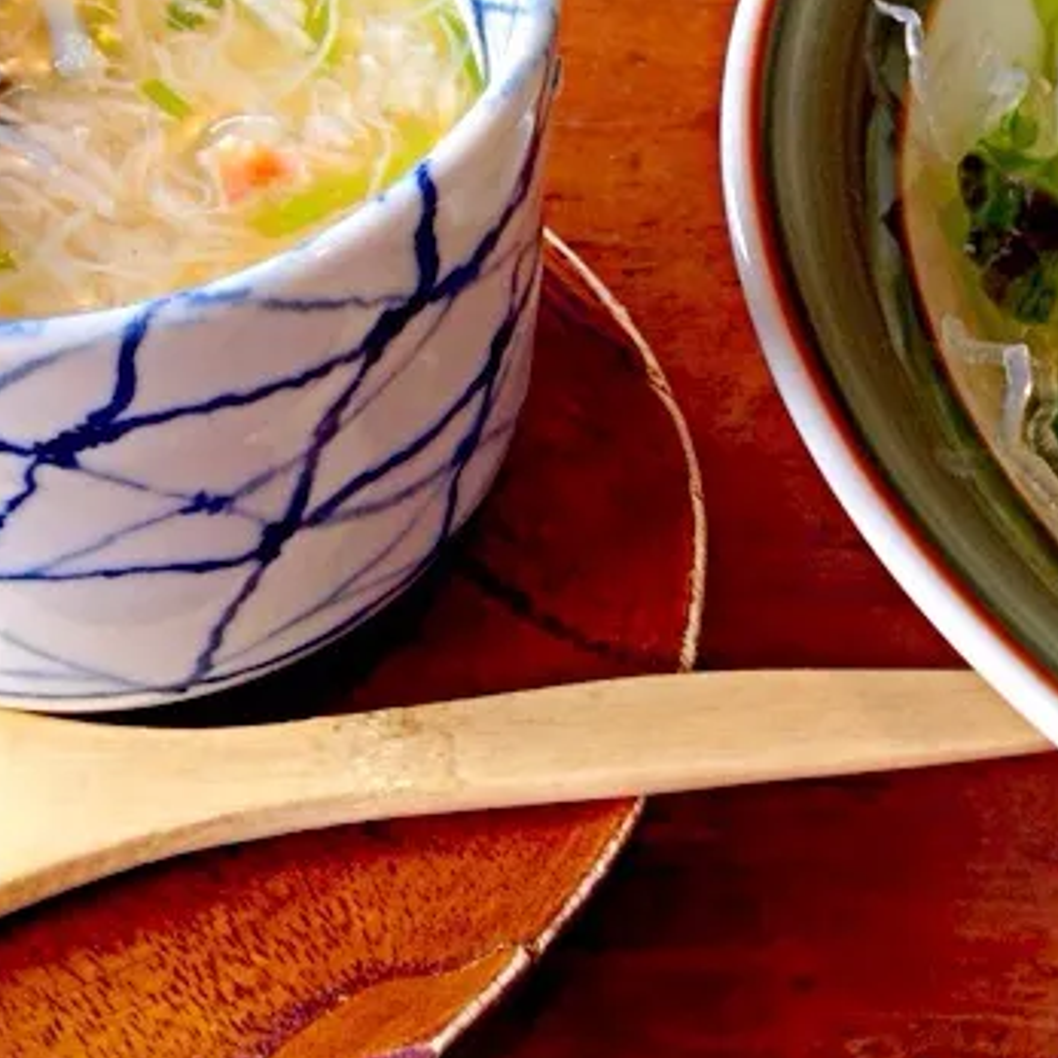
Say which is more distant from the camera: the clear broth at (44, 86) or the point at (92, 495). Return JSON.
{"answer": "clear broth at (44, 86)"}
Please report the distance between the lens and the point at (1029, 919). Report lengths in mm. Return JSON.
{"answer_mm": 283}
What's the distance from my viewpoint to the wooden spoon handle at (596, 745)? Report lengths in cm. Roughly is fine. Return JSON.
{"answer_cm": 27}
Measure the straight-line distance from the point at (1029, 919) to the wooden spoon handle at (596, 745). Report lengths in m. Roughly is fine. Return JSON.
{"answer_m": 0.04}
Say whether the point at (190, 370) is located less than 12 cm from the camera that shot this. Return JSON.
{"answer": false}
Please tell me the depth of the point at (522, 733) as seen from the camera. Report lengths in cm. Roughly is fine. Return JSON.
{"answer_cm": 27}
